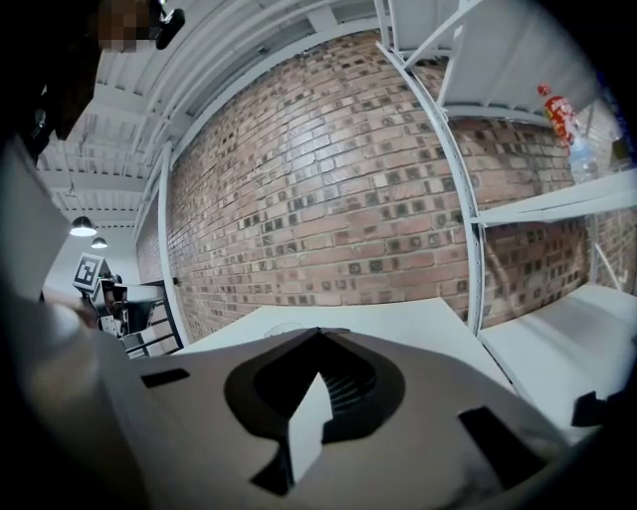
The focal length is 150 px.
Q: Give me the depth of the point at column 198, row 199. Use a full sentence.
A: Measured from the camera, the point at column 198, row 199 is 103.6 cm away.
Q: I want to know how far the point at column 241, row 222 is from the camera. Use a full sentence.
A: The distance from the camera to the point at column 241, row 222 is 81.2 cm.
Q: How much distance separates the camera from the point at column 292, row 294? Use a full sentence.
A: The camera is separated from the point at column 292, row 294 by 70.5 cm.
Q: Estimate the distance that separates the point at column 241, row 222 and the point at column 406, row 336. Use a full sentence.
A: The Euclidean distance from the point at column 241, row 222 to the point at column 406, row 336 measures 92.3 cm.
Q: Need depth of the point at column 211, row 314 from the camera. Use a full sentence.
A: The distance from the camera to the point at column 211, row 314 comes out to 109.1 cm.
